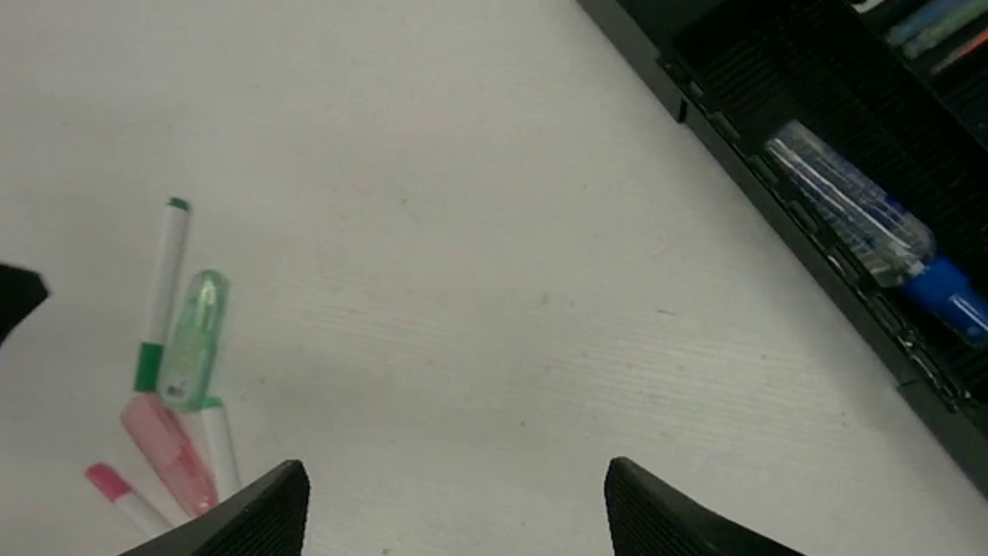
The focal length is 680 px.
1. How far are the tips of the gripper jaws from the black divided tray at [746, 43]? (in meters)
0.316m.
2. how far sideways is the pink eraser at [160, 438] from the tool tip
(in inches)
Left by 6.9in.
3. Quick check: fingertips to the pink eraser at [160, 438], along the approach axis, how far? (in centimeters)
14.3cm.
